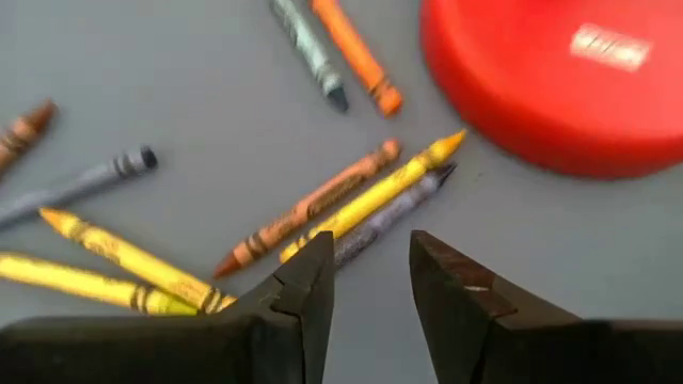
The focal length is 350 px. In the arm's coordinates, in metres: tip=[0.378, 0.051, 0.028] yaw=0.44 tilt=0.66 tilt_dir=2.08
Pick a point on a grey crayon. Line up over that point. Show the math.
Grey crayon: at (386, 218)
Going straight down, the gripper lands at: (373, 259)
Error right in the picture ~ 0.006 m
Error up in the picture ~ 0.017 m
Picture right, in the arm's axes = (cos(yaw), sin(yaw)) = (cos(0.44), sin(0.44)) = (0.905, 0.426)
Picture up, in the arm's axes = (-sin(yaw), cos(yaw)) = (-0.426, 0.905)
Move = error right * picture right + error up * picture up = 0.006 * (0.905, 0.426) + 0.017 * (-0.426, 0.905) = (-0.002, 0.018) m
Goal = tip + move = (0.378, 0.051) + (-0.002, 0.018) = (0.376, 0.069) m
Length of the move = sqrt((-0.002)**2 + 0.018**2) = 0.018 m
Already lined up (within 0.02 m)? 0.018 < 0.02, so yes
